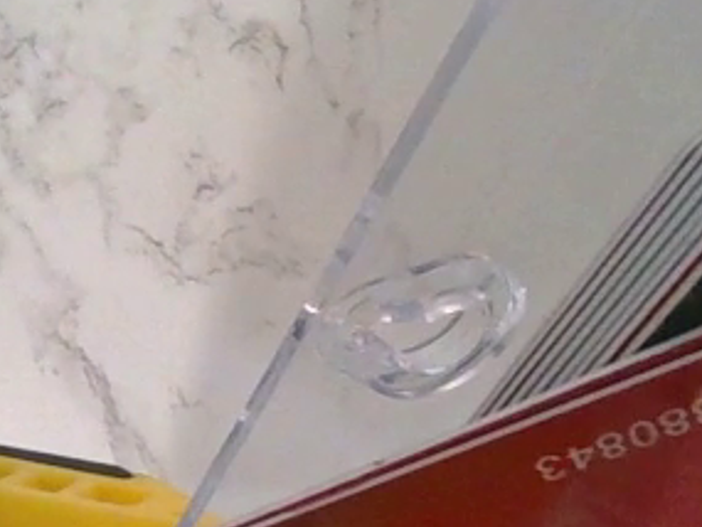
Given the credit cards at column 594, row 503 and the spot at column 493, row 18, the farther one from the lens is the spot at column 493, row 18.
